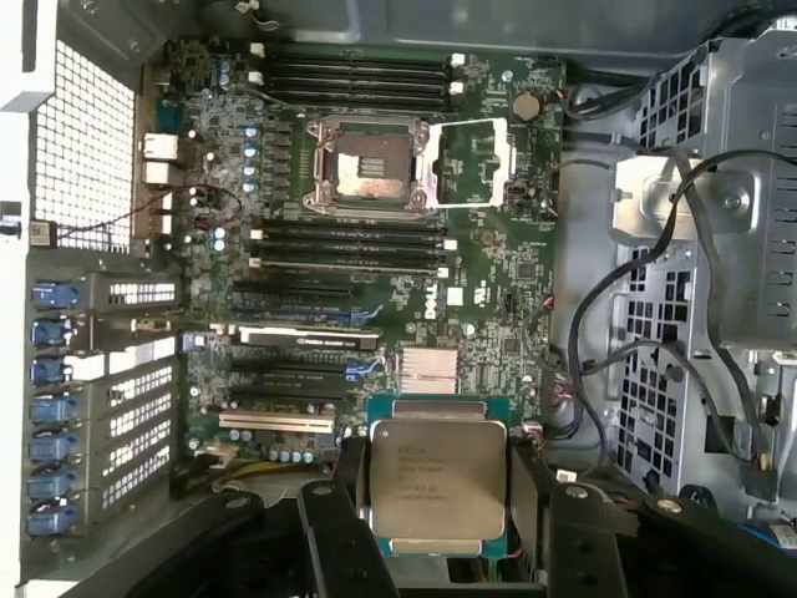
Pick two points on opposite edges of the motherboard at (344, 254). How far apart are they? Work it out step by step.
Physical span: about 29.7 cm
Edge pixels: (166, 247), (552, 264)
Apparent span = sqrt((552 - 166)^2 + (264 - 247)^2) = 386 px
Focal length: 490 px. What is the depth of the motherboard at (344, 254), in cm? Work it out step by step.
Depth = focal length * physical span / apparent span = 490 * 29.7 / 386 = 37.7 cm
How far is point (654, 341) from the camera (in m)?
0.32
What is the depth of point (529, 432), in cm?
38.2
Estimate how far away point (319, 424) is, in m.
0.37
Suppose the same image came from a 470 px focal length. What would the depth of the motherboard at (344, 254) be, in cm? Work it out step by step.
Depth = focal length * physical span / apparent span = 470 * 29.7 / 386 = 36.2 cm
